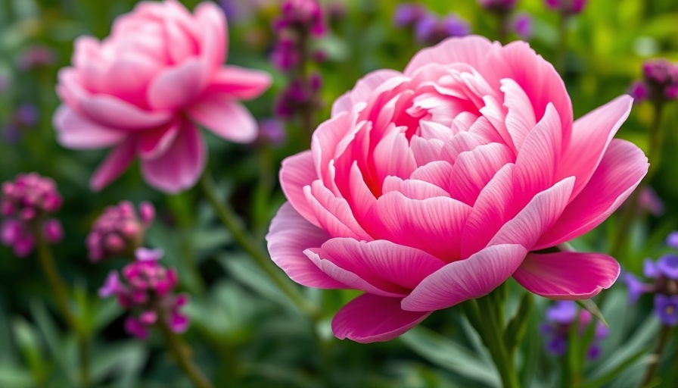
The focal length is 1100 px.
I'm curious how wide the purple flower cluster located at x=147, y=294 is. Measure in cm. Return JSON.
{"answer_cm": 3.0}
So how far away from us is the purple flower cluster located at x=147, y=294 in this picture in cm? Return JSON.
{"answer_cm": 54.2}
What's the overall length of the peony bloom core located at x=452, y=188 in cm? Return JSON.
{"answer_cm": 14.6}
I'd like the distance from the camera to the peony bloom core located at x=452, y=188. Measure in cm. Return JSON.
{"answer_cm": 41.4}
